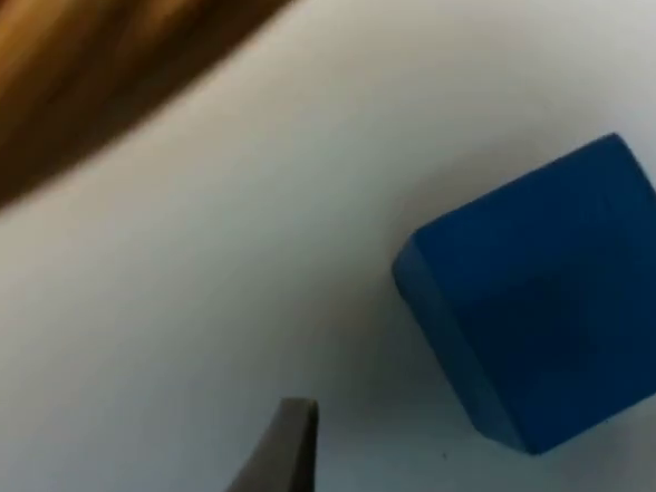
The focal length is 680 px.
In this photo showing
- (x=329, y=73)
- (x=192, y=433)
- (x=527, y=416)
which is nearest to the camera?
(x=527, y=416)

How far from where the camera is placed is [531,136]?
0.641 feet

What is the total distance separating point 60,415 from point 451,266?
11.2cm

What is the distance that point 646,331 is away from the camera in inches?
5.15

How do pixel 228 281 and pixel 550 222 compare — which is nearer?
pixel 550 222

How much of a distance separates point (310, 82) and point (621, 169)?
0.094m

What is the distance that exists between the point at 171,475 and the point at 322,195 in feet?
0.279

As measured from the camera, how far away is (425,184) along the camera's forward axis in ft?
0.631

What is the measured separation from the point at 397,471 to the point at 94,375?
3.31 inches

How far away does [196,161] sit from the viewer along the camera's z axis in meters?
0.193

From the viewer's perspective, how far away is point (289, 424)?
4.07 inches

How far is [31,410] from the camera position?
0.589 feet

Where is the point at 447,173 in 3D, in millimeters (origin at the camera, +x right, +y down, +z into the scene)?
(34, -21, 193)

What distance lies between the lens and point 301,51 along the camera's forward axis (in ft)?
0.657

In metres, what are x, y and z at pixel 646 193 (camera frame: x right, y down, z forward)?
(0.063, -0.010, 0.136)

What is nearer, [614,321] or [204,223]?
[614,321]

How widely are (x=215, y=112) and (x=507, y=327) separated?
0.353 feet

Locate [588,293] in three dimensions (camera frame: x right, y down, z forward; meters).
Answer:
(0.050, 0.009, 0.132)

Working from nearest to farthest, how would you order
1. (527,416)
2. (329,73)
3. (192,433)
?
(527,416), (192,433), (329,73)

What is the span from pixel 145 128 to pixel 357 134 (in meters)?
0.060

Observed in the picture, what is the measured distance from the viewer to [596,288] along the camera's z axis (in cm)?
13.3

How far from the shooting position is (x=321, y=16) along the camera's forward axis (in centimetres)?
20.2
